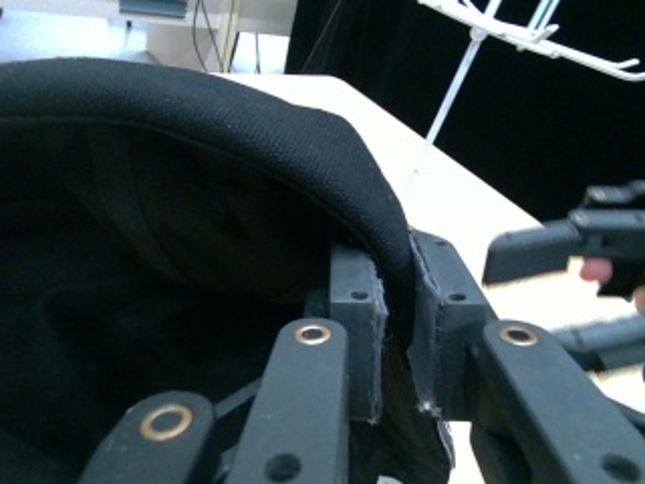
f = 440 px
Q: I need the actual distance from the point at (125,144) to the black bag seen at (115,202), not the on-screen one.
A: Measured point to point, the point at (125,144) and the black bag seen at (115,202) are 1.0 inches apart.
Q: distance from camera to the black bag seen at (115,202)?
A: Relative to the camera, the black bag seen at (115,202) sits at a depth of 6.5 inches.
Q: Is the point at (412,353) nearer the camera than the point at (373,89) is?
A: yes
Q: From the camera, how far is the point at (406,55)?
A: The estimated depth of the point at (406,55) from the camera is 40.8 inches.
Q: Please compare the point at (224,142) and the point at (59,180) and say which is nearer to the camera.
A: Looking at the point at (224,142) and the point at (59,180), what sits nearer the lens is the point at (224,142).
